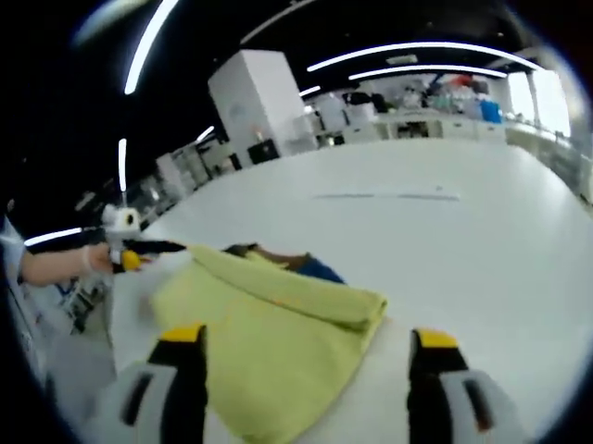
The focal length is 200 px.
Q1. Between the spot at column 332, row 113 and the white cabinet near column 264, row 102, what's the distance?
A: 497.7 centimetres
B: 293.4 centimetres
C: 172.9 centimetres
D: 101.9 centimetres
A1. D

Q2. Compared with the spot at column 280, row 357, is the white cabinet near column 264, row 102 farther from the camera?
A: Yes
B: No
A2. A

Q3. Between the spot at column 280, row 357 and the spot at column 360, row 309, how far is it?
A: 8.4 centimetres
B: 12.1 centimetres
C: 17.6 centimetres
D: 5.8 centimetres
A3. A

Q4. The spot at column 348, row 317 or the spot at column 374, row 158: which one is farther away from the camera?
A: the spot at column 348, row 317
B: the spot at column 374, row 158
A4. B

